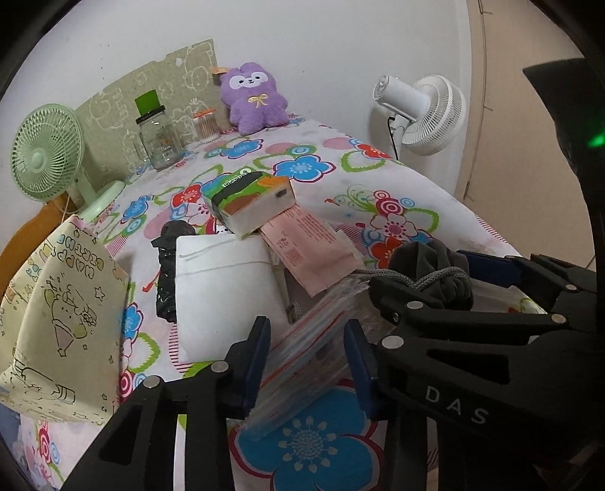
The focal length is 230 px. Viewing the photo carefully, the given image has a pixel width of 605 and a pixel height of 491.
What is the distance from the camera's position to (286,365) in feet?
0.365

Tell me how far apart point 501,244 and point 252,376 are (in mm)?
229

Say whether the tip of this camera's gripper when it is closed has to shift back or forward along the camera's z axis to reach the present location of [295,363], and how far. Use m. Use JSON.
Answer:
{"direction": "back", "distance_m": 0.018}

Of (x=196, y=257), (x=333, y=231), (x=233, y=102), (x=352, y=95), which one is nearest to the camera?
(x=196, y=257)

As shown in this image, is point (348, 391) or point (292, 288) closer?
point (348, 391)

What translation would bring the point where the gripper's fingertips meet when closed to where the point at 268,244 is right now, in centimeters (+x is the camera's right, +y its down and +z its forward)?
(-2.6, -4.9, 3.3)

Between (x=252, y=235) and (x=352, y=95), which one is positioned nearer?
(x=252, y=235)

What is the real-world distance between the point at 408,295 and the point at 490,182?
1.166 metres

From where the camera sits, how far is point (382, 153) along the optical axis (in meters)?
0.298

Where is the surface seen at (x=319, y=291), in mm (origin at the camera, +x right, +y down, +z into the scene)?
(8, 16, 135)

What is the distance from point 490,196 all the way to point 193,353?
1.269 m

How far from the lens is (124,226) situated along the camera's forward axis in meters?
0.283

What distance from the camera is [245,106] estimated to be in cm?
40.8

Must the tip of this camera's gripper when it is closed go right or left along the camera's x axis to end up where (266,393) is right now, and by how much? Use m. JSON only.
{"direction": "left", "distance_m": 0.020}

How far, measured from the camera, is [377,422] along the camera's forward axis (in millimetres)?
98

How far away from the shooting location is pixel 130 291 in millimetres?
188

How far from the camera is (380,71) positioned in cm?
55.1

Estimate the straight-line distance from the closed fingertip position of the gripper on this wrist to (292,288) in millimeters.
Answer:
37

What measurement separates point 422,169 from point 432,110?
0.495 m

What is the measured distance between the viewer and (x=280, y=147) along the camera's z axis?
1.155ft

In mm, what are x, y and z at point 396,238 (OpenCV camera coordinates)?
(75, -21, 181)

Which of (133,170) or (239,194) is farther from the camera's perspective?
(133,170)

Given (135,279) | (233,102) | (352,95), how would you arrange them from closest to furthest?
(135,279)
(233,102)
(352,95)

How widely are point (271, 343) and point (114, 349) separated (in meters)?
0.142

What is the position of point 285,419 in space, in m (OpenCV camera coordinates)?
(-0.011, 0.085, 0.107)

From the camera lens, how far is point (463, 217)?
0.190 m

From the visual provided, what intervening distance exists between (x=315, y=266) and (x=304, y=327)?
0.039 m
